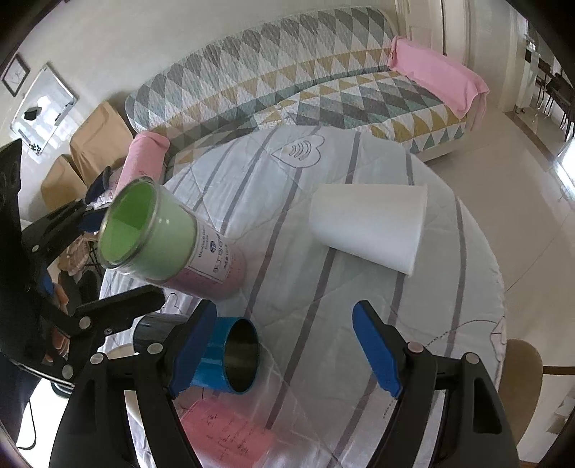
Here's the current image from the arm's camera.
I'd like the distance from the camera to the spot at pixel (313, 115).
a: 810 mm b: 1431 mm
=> a
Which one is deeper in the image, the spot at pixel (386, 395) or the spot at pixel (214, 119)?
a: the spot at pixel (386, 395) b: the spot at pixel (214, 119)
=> b
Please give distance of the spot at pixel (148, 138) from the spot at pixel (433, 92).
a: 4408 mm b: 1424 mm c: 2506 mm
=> b
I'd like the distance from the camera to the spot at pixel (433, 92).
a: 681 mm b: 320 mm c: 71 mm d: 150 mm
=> a
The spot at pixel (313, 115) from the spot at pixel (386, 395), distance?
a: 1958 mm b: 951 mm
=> b
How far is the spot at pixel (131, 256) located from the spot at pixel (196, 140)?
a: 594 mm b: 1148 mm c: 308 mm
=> b
